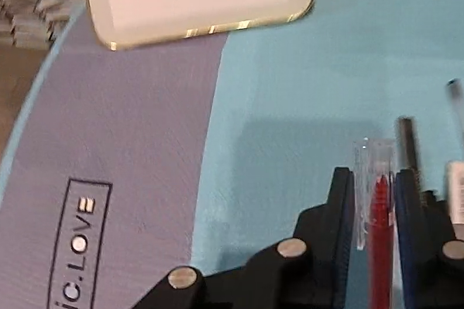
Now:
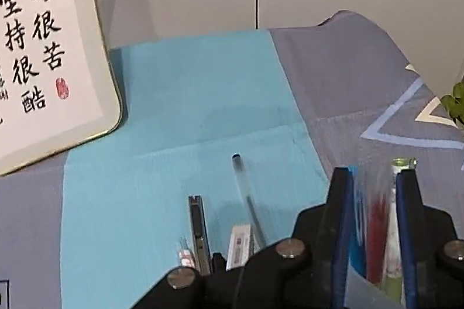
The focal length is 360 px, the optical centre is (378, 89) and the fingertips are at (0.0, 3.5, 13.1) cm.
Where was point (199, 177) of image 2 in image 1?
[405, 96]
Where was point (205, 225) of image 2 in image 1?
[419, 155]
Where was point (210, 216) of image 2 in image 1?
[422, 146]
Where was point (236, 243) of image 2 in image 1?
[459, 182]
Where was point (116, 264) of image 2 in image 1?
[288, 185]
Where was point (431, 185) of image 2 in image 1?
out of view
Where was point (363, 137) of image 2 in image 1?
out of view
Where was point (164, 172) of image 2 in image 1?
[362, 82]
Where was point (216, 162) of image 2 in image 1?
[426, 84]
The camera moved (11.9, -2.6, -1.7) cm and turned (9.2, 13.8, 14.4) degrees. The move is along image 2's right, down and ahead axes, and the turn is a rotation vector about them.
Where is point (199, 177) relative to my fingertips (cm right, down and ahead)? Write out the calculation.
In image 1: (405, 96)
Lens distortion: too large to triangulate
Depth ≈ 27.3 cm
Right of the camera ≈ -15.3 cm
Down from the camera ≈ 7.5 cm
From the fingertips = (right, down, depth) − fingertips = (-15.3, 7.5, 27.3) − (0.0, 3.5, 13.1) = (-15.3, 4.0, 14.2) cm
Is that point where the fingertips would close? no
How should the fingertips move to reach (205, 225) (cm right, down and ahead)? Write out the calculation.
In image 1: (419, 155)
Lens distortion: too large to triangulate
Depth ≈ 24.0 cm
Right of the camera ≈ -13.4 cm
Down from the camera ≈ 10.5 cm
From the fingertips = (right, down, depth) − fingertips = (-13.4, 10.5, 24.0) − (0.0, 3.5, 13.1) = (-13.4, 7.0, 10.9) cm
Is that point where the fingertips would close? no
